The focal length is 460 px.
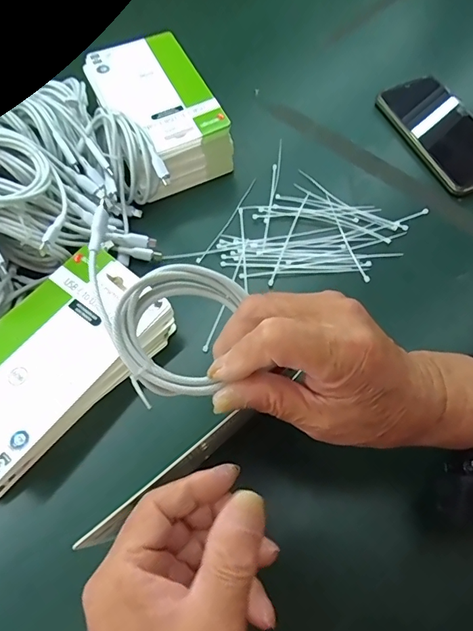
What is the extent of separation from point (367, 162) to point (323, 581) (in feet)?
1.299

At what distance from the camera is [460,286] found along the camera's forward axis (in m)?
0.405

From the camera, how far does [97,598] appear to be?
0.201 m

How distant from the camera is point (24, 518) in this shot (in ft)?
1.165

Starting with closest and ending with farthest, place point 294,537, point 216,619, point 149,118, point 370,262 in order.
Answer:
point 216,619 → point 294,537 → point 370,262 → point 149,118

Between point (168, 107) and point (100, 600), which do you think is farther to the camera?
point (168, 107)

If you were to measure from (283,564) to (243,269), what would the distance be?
248 millimetres

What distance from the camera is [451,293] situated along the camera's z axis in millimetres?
405

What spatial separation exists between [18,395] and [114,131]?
25.2 cm

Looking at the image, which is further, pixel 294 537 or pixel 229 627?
pixel 294 537

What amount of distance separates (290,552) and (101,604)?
196 millimetres

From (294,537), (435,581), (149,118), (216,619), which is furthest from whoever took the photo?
(149,118)

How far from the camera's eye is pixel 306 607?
1.098 feet

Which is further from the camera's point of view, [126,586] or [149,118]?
[149,118]

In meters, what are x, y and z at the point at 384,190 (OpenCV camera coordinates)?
(0.148, -0.126, 0.459)

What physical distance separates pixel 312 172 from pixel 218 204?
106mm

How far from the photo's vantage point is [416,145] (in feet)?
1.563

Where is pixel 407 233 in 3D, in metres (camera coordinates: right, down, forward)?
(0.162, -0.077, 0.431)

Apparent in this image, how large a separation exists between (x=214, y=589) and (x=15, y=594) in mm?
238

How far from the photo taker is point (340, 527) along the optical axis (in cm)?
35.8

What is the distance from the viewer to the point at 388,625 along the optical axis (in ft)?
1.055

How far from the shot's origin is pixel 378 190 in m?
0.461

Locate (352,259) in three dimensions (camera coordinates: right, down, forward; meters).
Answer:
(0.106, -0.051, 0.417)
